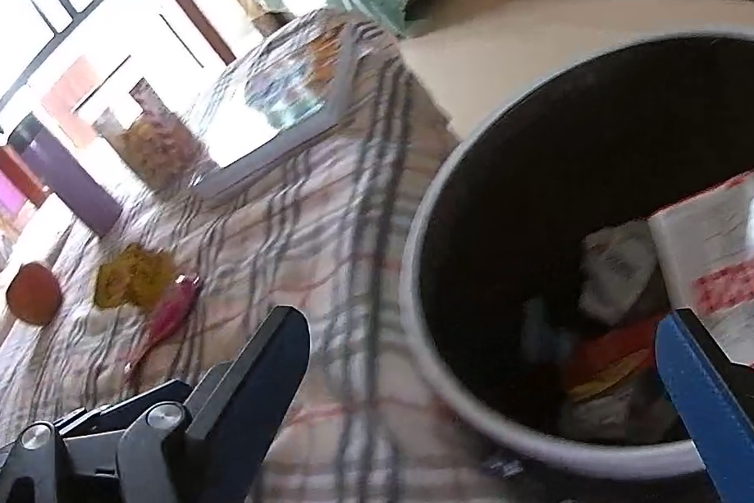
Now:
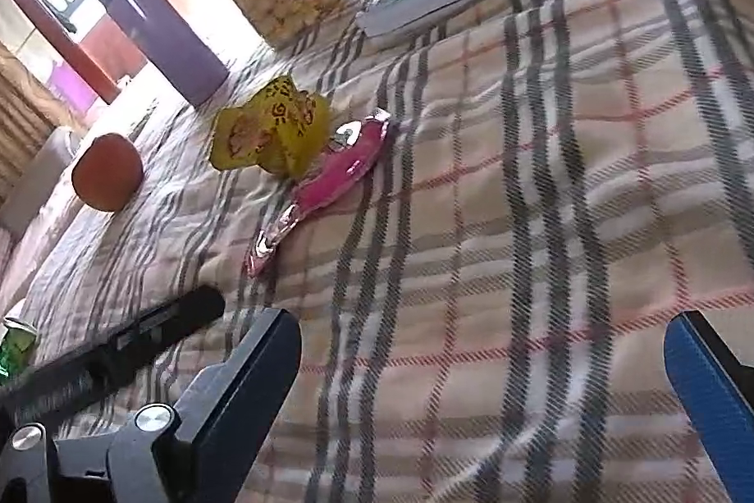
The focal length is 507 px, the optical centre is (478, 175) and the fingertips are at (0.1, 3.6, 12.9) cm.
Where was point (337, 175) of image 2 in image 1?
[167, 317]
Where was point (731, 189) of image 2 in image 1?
[325, 346]
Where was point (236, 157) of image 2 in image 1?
[111, 299]
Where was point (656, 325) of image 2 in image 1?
[292, 426]
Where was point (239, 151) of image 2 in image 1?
[113, 295]
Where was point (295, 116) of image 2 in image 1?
[146, 270]
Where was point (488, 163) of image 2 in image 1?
[238, 315]
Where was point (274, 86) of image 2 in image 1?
[130, 250]
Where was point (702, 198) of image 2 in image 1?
[314, 350]
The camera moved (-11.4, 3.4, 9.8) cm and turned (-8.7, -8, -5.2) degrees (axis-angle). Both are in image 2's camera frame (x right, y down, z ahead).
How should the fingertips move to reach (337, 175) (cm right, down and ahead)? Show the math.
Same point in image 1: (167, 317)
Lens distortion: too large to triangulate
Estimated depth ≈ 23.6 cm
Right of the camera ≈ -6.8 cm
Down from the camera ≈ 0.0 cm
From the fingertips = (right, down, depth) − fingertips = (-6.8, 0.0, 23.6) − (0.1, 3.6, 12.9) = (-6.9, -3.6, 10.7) cm
If I closed now, would that point be between the fingertips? no
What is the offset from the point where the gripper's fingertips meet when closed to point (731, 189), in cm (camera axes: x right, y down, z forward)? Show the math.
Same point in image 1: (325, 346)
Lens distortion: too large to triangulate
Estimated depth ≈ 12.9 cm
Right of the camera ≈ 7.1 cm
Down from the camera ≈ 0.4 cm
From the fingertips = (right, down, depth) − fingertips = (7.1, 0.4, 12.9) − (0.1, 3.6, 12.9) = (7.0, -3.2, 0.0) cm
If I closed now, would that point be between the fingertips? no
